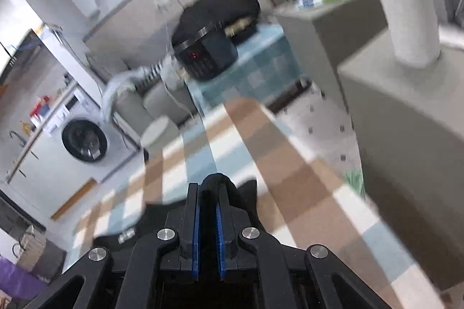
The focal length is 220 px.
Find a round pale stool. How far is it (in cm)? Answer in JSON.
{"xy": [162, 131], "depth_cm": 157.6}
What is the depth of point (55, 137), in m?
1.916
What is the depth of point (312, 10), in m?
0.572
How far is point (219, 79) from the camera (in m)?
1.050
